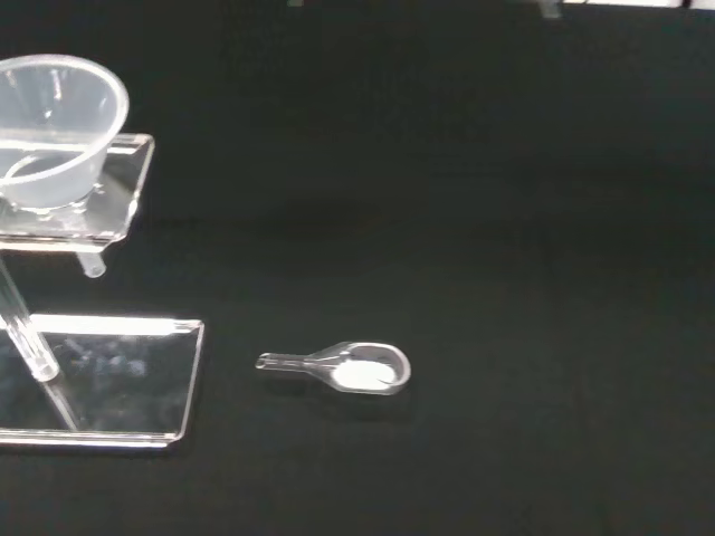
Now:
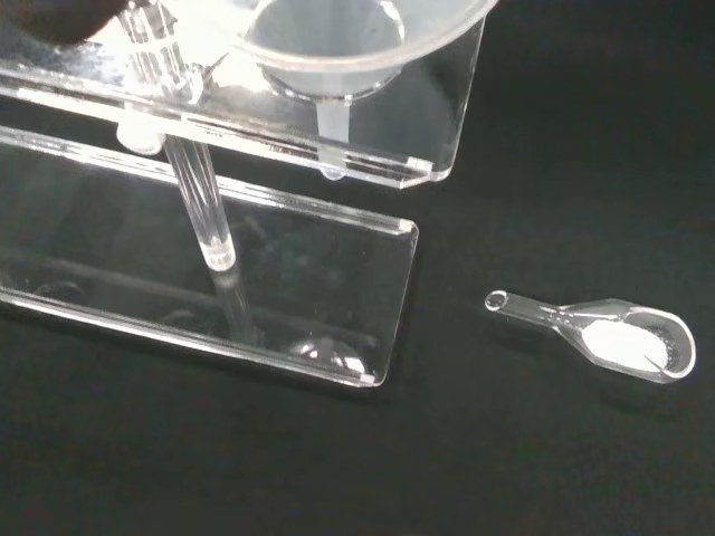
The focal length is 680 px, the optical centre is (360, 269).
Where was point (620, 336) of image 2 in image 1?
[360, 370]
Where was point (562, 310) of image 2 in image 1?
[310, 357]
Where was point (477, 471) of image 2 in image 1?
[260, 485]
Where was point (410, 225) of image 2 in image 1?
[197, 323]
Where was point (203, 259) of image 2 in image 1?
[31, 374]
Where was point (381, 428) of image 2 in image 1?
[182, 470]
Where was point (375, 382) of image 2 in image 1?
[176, 436]
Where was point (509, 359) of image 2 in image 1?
[280, 401]
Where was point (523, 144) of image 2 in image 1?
[279, 255]
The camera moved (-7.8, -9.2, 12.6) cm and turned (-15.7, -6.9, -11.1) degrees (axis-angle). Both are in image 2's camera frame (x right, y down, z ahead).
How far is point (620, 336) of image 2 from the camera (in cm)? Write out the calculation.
Match in image 1: (360, 370)
Lens distortion: small
With the camera's turn undone = (360, 370) rotated by (15.7, 6.9, 11.1) degrees = (441, 190)
Disparity in x = 441 - 620 = -179 px
Pixels from centre = 441 - 360 = 81 px
Depth = (focal length × move right - pixels from centre × move ahead) / disparity = (680 × (-7.8) - 81 × 12.6) / (-179) = (-5304 - 1020.6) / (-179) = -6324.6 / (-179) = 35.3 cm
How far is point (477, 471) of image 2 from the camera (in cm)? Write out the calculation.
Match in image 1: (260, 485)
Lens distortion: small
With the camera's turn undone = (260, 485) rotated by (15.7, 6.9, 11.1) degrees = (325, 277)
Disparity in y = 277 - 471 = -194 px
Pixels from centre = 277 - 269 = 8 px
Depth = (focal length × move down - pixels from centre × move ahead) / disparity = (680 × (-9.2) - 8 × 12.6) / (-194) = (-6256 - 100.8) / (-194) = -6356.8 / (-194) = 32.8 cm
